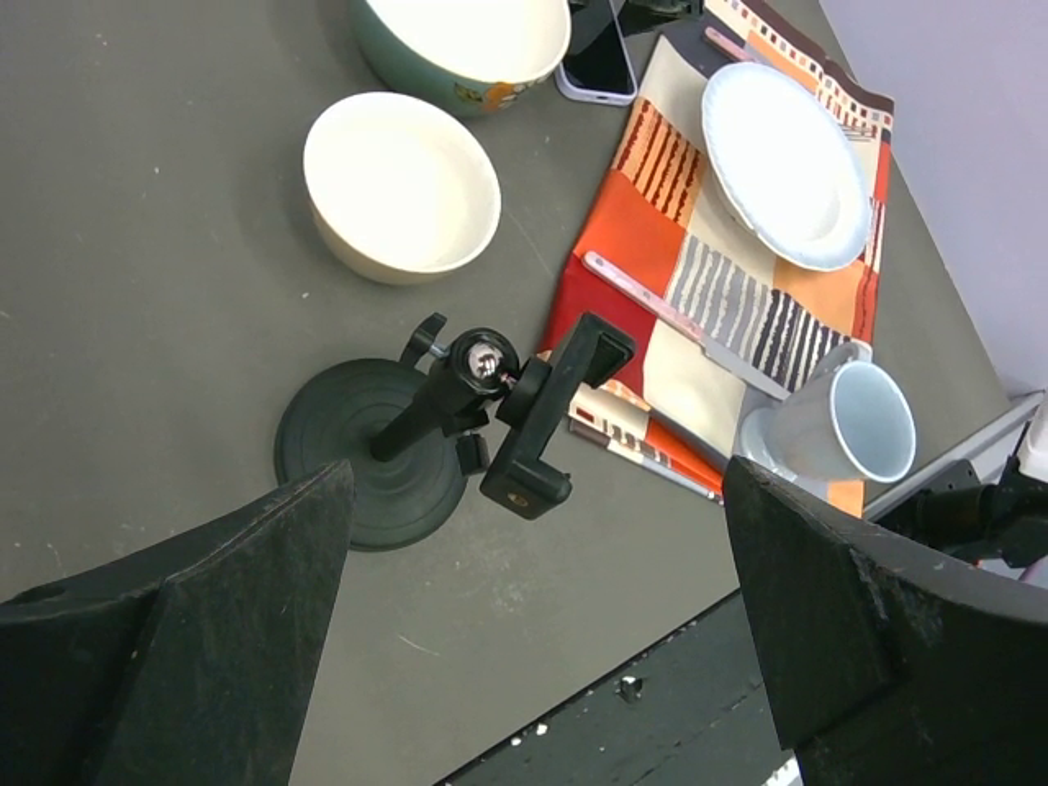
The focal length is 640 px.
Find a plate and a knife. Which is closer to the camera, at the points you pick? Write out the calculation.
Plate: at (786, 140), depth ≈ 61.1 cm
Knife: at (688, 325), depth ≈ 50.7 cm
Depths: 50.7 < 61.1
Closer to the camera: knife
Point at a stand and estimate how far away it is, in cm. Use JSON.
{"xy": [429, 418], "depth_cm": 27.0}
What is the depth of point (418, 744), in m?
0.345
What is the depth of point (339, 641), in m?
0.341
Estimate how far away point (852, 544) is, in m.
0.092
